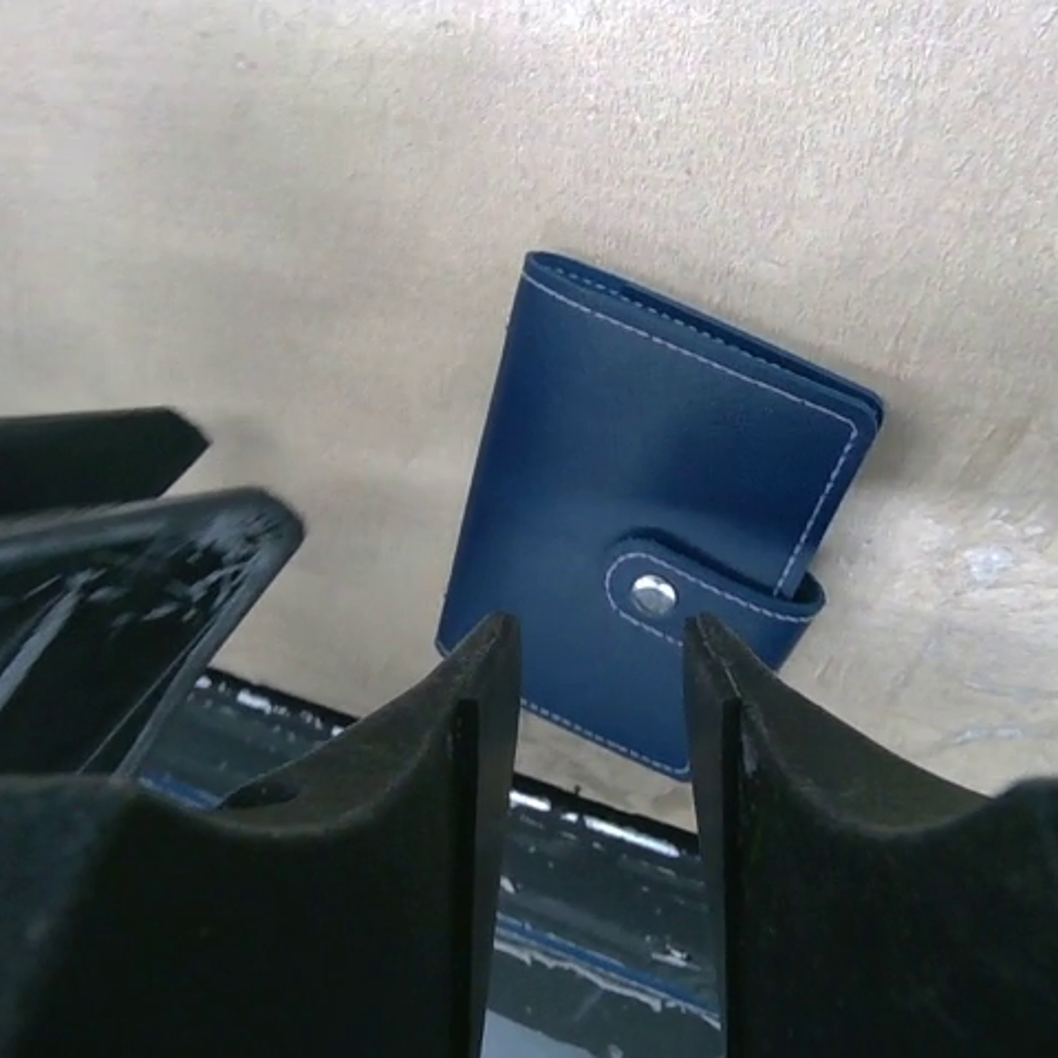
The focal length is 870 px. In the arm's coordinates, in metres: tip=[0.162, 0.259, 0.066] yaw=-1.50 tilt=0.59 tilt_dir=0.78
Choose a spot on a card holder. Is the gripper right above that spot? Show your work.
Card holder: pixel (668, 461)
Where the gripper would land: (665, 554)
Error right in the image ≈ -0.001 m
Error up in the image ≈ 0.019 m
Image right, in the arm's axes = (cos(yaw), sin(yaw)) = (cos(-1.50), sin(-1.50)) = (0.071, -0.997)
Image up, in the arm's axes = (-sin(yaw), cos(yaw)) = (0.997, 0.071)
Move = error right × image right + error up × image up = -0.001 × (0.071, -0.997) + 0.019 × (0.997, 0.071) = (0.019, 0.002) m
Goal = tip + move = (0.162, 0.259) + (0.019, 0.002) = (0.181, 0.261) m
Distance to move = √(0.019² + 0.002²) = 0.019 m
Lined up (within 0.02 m)? 0.019 < 0.02, so yes
